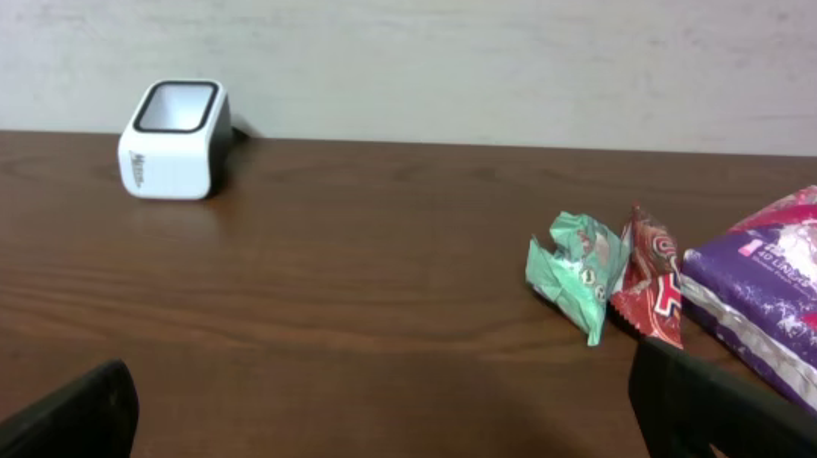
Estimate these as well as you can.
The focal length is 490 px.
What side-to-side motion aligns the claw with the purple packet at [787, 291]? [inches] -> Right by 9.6 in
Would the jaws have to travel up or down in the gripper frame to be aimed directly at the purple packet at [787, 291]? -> Down
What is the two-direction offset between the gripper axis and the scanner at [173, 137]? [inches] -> Left by 7.4 in / down by 2.2 in
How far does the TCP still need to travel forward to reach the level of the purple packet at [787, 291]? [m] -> Approximately 0.170 m
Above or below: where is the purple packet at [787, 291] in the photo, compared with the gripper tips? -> Above
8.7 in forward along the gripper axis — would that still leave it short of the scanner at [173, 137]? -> Yes
